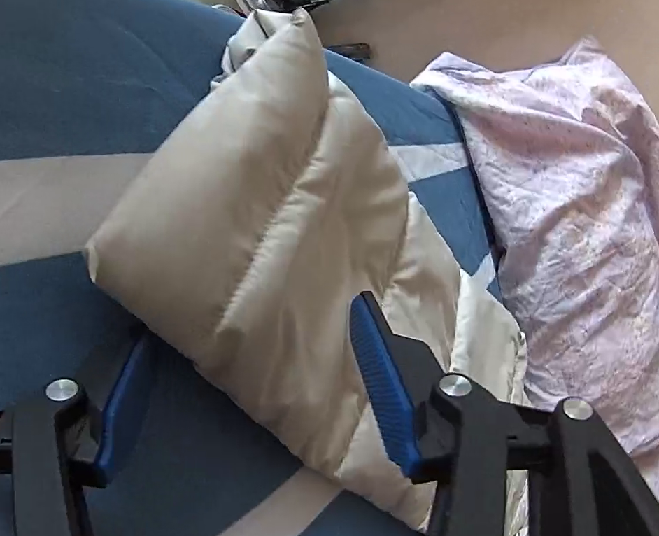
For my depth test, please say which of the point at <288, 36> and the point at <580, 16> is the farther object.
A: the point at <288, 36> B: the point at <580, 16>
B
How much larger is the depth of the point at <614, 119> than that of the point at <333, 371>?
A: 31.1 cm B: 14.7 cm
A
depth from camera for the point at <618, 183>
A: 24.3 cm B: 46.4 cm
B
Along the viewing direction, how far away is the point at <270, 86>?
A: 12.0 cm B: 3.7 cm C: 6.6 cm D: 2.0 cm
A
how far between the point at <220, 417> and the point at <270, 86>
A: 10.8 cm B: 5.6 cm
A
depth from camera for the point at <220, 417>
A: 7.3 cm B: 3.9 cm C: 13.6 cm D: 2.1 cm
C
